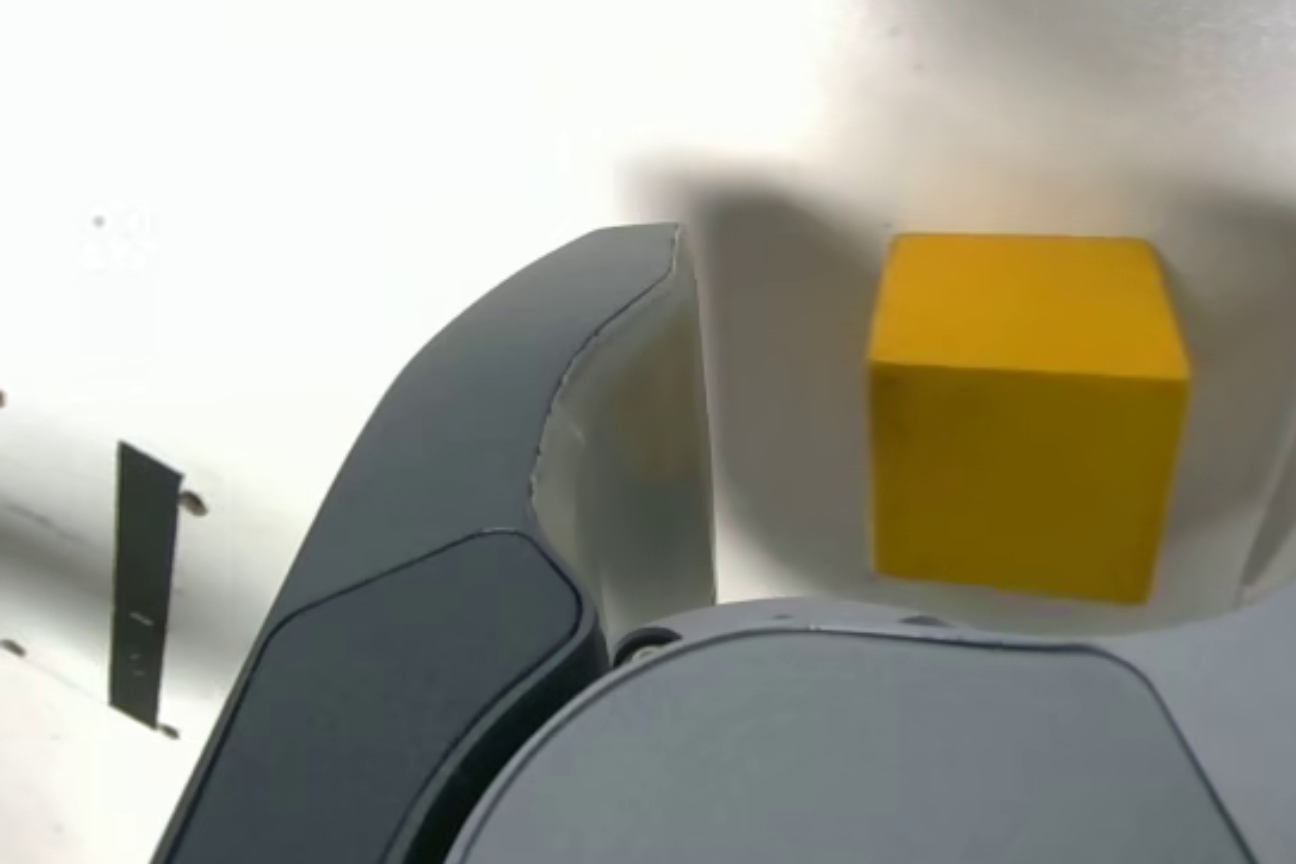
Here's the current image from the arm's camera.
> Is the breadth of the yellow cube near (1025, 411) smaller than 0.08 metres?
Yep
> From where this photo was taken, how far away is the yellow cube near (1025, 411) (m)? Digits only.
0.117
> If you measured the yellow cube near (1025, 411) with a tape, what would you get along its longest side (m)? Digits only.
0.054
